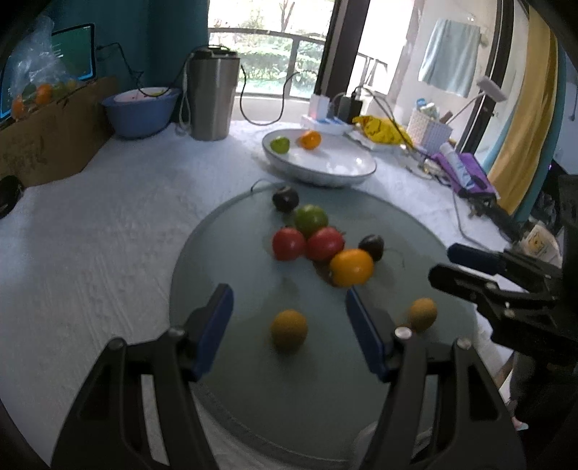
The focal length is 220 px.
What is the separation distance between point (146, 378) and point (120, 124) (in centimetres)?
39.2

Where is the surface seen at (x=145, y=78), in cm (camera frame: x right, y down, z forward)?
(-32.3, -35.4, 33.2)

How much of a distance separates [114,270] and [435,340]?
290mm

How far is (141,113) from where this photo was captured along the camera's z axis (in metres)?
0.274

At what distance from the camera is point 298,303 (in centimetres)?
16.3

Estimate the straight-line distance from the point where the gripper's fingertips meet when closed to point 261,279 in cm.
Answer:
4.7

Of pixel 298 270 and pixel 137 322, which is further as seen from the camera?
pixel 298 270

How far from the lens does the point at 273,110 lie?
172.1cm

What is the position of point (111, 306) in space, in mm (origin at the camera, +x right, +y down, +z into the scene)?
(-137, 57, 125)

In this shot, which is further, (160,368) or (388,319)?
(388,319)

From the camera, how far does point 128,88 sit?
1.081ft

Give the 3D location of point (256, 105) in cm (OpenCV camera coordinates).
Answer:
(-26.1, -109.2, 165.4)

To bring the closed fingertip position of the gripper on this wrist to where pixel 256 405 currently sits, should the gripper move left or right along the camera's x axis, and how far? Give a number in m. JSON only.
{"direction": "left", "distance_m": 0.019}

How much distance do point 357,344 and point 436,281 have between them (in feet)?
0.242

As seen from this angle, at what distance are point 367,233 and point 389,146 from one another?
313 mm

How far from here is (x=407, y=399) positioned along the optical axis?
1.68 inches

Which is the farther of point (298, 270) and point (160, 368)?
point (298, 270)

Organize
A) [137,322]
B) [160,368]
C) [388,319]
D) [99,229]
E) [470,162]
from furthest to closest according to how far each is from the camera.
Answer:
[470,162], [99,229], [137,322], [388,319], [160,368]

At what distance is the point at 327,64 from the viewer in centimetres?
45.8

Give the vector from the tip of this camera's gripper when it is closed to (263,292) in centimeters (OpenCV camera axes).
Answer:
(-1.8, 1.0, 3.4)

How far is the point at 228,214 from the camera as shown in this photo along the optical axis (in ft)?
0.721

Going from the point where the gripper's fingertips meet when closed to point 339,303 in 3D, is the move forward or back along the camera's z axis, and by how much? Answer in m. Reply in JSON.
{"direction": "forward", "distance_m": 0.037}

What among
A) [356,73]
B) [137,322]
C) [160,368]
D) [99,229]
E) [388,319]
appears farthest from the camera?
[356,73]

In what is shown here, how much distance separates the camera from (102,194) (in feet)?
0.671

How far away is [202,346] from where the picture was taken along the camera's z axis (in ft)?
0.232

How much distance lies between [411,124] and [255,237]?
0.554 meters

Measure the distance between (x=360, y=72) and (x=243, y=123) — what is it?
206.1 centimetres
